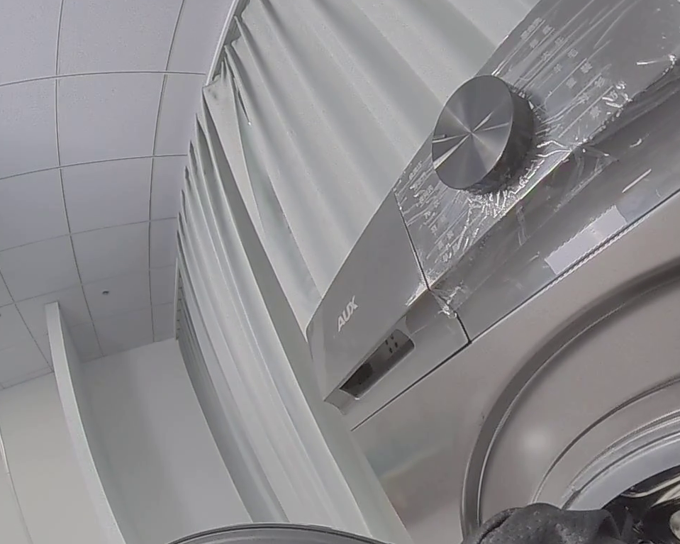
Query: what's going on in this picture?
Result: it's a tilted close-up of a silver-grey washing machine in front of pale curtains, with a white tiled ceiling and wall off to the left.
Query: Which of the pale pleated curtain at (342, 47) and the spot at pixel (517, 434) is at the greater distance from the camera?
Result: The pale pleated curtain at (342, 47).
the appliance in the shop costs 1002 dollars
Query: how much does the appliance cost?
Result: it costs 1002 dollars.
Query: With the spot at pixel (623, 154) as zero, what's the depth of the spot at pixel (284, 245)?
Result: ~52.8 in.
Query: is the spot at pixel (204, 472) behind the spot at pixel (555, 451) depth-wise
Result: Yes.
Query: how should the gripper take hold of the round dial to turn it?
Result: grip its outer rim and twist gently
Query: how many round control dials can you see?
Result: just one
